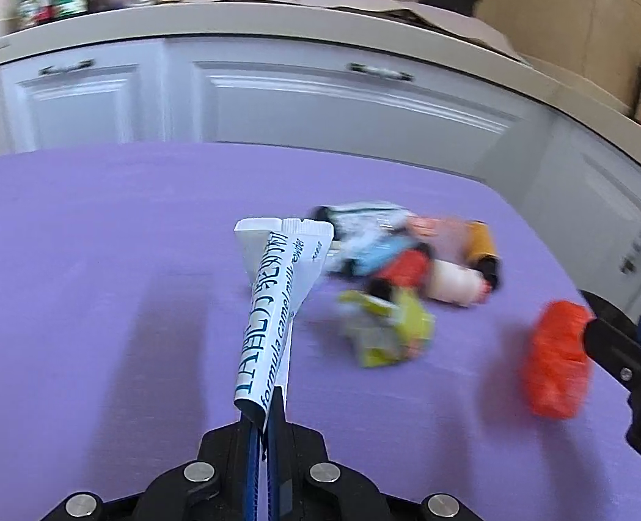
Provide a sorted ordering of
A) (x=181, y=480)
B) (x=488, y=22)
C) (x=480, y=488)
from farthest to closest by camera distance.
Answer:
(x=488, y=22) → (x=480, y=488) → (x=181, y=480)

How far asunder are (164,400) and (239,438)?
0.088 meters

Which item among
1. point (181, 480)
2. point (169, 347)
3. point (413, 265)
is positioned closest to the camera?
point (181, 480)

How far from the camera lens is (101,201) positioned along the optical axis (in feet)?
0.927

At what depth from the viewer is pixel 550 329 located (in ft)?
0.616

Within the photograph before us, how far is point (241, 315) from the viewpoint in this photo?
0.204m

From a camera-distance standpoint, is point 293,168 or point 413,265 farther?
point 293,168

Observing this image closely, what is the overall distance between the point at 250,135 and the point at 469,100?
44.1cm

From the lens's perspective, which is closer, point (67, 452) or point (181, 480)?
point (181, 480)

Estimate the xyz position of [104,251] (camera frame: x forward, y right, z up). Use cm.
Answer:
(23.1, -14.8, 1.0)

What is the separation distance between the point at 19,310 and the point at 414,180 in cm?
38.4

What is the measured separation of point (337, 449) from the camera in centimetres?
14.9

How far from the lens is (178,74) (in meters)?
0.601

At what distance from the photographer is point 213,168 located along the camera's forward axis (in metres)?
0.352

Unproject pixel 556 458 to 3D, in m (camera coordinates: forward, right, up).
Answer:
(0.155, 0.134, -0.100)

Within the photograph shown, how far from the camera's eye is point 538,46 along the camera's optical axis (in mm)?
822

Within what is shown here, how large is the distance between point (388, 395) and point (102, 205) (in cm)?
26.5

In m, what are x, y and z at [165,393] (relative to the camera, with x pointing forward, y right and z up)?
(0.155, -0.071, -0.061)

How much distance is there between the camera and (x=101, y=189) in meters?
0.298

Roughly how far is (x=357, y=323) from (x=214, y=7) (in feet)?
1.969

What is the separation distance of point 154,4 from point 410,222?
782 millimetres

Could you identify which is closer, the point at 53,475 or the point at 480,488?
the point at 53,475

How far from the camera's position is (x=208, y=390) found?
0.162 meters
